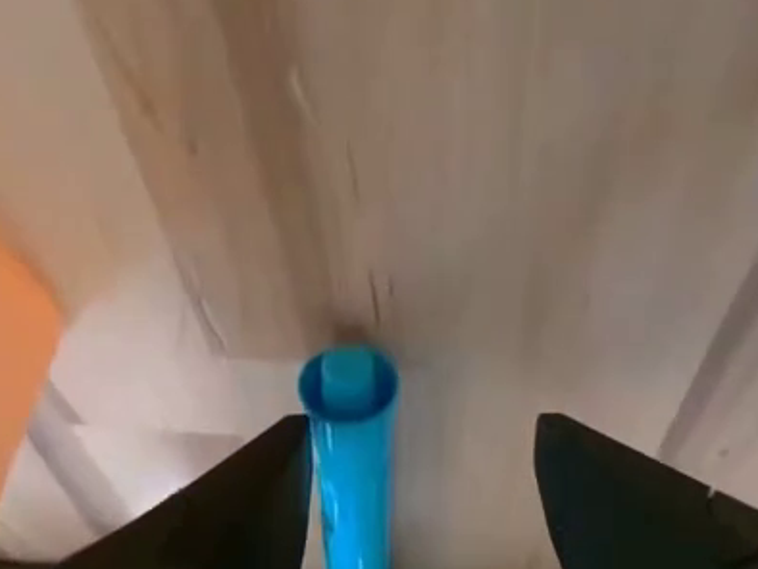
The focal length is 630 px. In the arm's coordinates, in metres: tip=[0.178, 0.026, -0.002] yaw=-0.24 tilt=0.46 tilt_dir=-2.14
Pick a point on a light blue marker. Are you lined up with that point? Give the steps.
Light blue marker: at (349, 379)
Going straight down, the gripper lands at: (440, 363)
Gap right in the picture ≈ -0.015 m
Gap up in the picture ≈ 0.009 m (measured in the arm's xy plane; from this camera angle, the point appears below the landing spot)
Picture right, in the arm's axes = (cos(yaw), sin(yaw)) = (cos(-0.24), sin(-0.24)) = (0.971, -0.238)
Picture up, in the arm's axes = (-sin(yaw), cos(yaw)) = (0.238, 0.971)
Move = gap right * picture right + gap up * picture up = -0.015 * (0.971, -0.238) + 0.009 * (0.238, 0.971) = (-0.012, 0.012) m
Target = tip + move = (0.178, 0.026) + (-0.012, 0.012) = (0.166, 0.038) m
Distance to move = sqrt((-0.012)^2 + 0.012^2) = 0.017 m
Lined up (within 0.02 m)? 0.017 < 0.02, so yes
